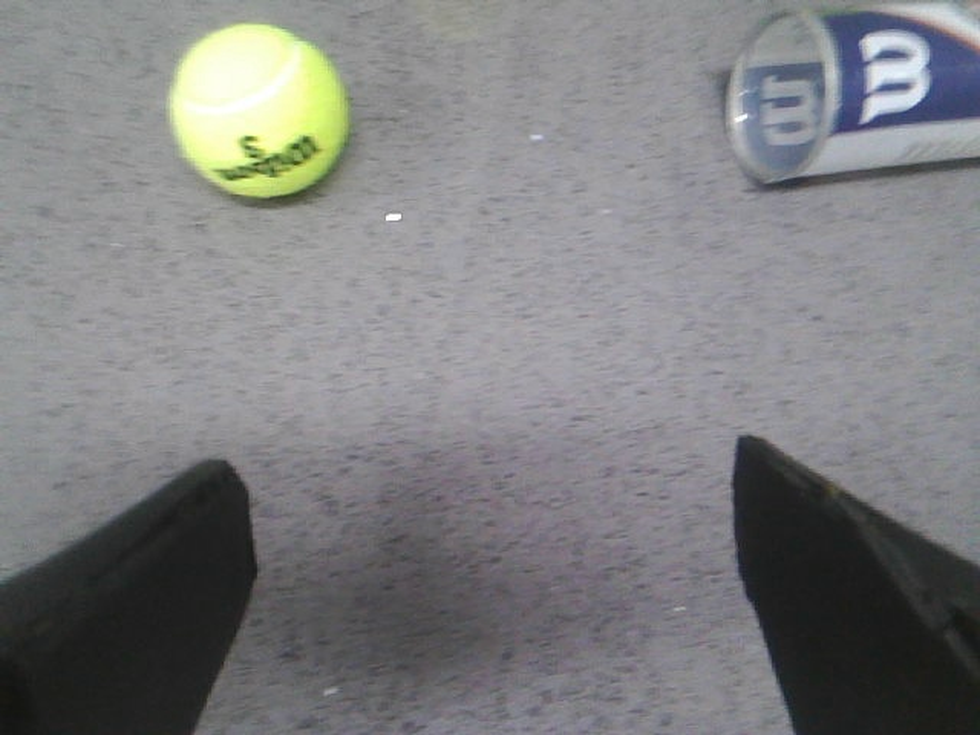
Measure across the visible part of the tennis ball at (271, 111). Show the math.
True size ≈ 6.8 cm
Opposite edges: (170, 111), (348, 111)
Size in the image = 348 - 170 = 178 px
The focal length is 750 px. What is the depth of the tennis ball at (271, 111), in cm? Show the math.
Distance = focal length × true size / size in the image = 750 × 6.8 / 178 = 28.7 cm
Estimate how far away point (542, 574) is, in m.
0.287
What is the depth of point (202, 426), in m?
0.289
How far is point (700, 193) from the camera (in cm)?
37.3
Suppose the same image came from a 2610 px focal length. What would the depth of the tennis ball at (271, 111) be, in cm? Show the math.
Distance = focal length × true size / size in the image = 2610 × 6.8 / 178 = 99.7 cm
